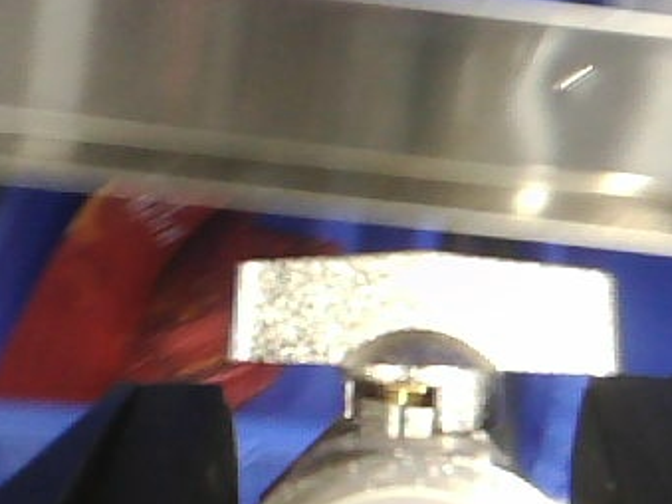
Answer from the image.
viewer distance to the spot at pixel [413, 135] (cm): 35.8
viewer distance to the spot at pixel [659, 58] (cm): 31.1
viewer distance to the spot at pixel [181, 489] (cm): 9.4
